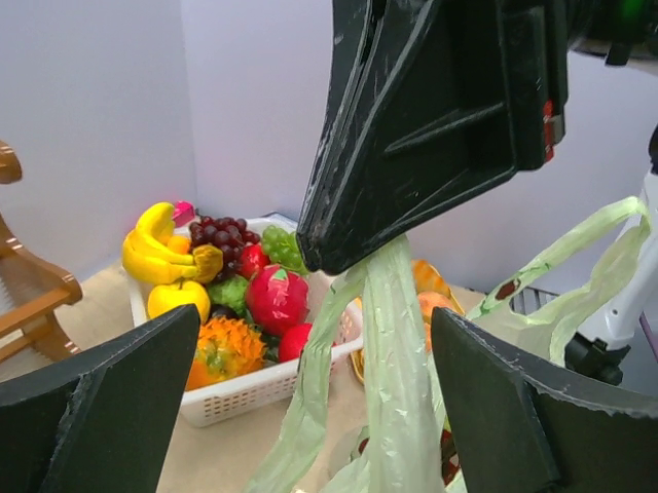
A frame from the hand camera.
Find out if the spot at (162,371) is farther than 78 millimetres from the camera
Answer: yes
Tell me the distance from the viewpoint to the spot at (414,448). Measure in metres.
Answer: 0.11
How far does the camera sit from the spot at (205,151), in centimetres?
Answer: 91
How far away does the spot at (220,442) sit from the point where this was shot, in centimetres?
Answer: 46
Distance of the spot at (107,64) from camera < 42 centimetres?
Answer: no
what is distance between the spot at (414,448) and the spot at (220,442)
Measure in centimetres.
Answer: 42
